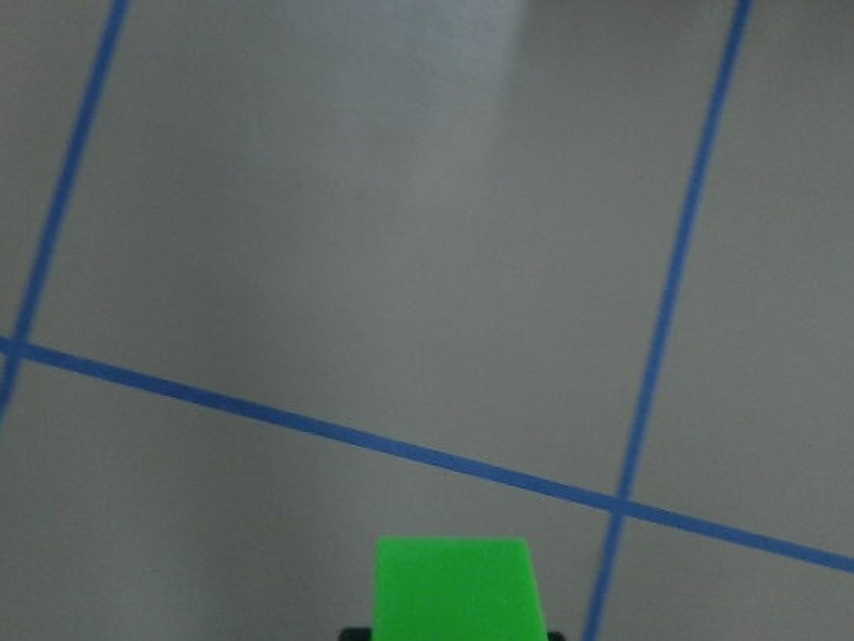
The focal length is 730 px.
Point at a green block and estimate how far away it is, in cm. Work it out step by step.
Position in the image: (456, 597)
Endpoints: (377, 597), (538, 597)
Size in the image = 538 - 377 = 161 px
Physical size ≈ 3.0 cm
Depth = focal length × physical size / size in the image = 730 × 3.0 / 161 = 13.6 cm
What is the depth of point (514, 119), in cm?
49.2
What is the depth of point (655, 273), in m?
0.498
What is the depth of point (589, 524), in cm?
48.7
